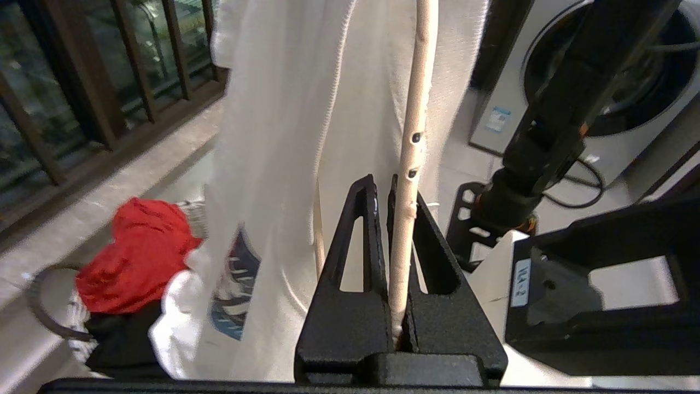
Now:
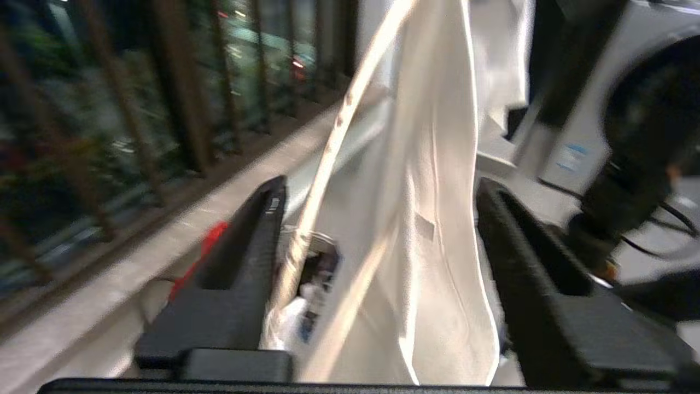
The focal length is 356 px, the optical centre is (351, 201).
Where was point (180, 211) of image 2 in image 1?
[83, 189]
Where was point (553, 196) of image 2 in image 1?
[481, 157]
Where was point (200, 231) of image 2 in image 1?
[109, 210]
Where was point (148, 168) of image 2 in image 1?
[36, 140]
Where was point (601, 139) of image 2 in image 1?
[522, 101]
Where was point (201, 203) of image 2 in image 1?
[109, 178]
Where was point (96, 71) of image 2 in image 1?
out of view
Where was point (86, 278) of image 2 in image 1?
out of view
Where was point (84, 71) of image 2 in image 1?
out of view
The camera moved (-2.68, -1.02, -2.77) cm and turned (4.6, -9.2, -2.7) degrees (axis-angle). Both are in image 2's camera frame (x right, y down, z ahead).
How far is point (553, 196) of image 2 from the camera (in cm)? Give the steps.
In image 1: (481, 157)
Lens distortion: small
Corrected for the turn = (481, 157) rotated by (-4.6, 9.2, 2.7) degrees = (551, 192)
Parallax in y = 192 - 196 = -4 px, too small to triangulate
Depth by eye ~ 143.8 cm
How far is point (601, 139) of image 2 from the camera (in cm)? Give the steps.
In image 1: (522, 101)
Lens distortion: small
Corrected for the turn = (522, 101) rotated by (-4.6, 9.2, 2.7) degrees = (599, 133)
Parallax in y = 133 - 139 = -6 px, too small to triangulate
Depth by eye ~ 123.8 cm
